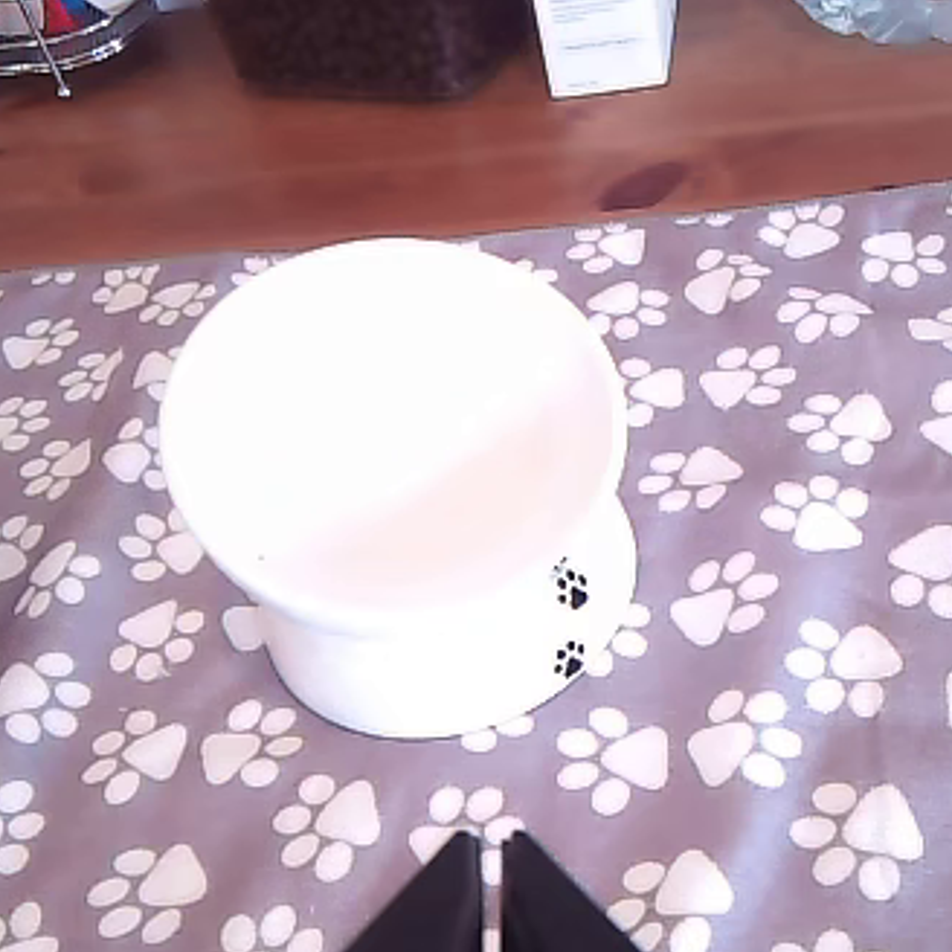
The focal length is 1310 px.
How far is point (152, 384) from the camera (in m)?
0.513
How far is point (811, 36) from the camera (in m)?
0.597
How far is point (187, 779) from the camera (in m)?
0.390
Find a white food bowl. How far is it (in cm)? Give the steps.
Location: (396, 416)
Endpoints: (289, 262), (555, 692)
Span in the image = √((555 − 289)² + (692 − 262)²) = 506 px
Real span ≈ 15.1 cm
Distance = focal length × real span ÷ span in the image = 1310 × 15.1 ÷ 506 = 39.1 cm
